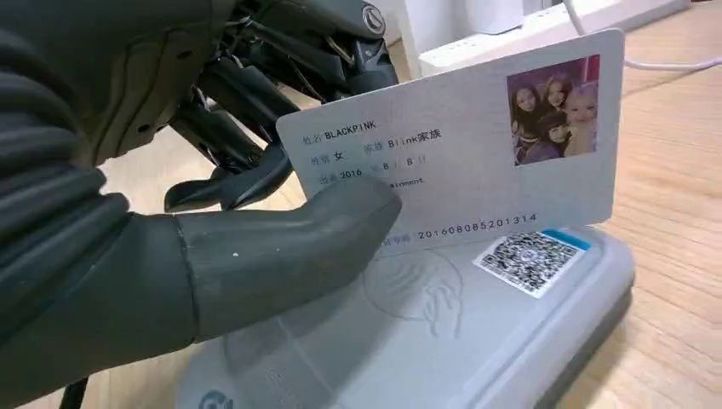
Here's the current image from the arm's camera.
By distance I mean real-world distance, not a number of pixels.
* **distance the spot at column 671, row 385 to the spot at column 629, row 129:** 13 cm
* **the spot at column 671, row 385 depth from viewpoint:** 8 cm
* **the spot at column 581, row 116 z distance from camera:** 9 cm
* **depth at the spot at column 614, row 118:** 9 cm
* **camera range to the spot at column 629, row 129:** 17 cm
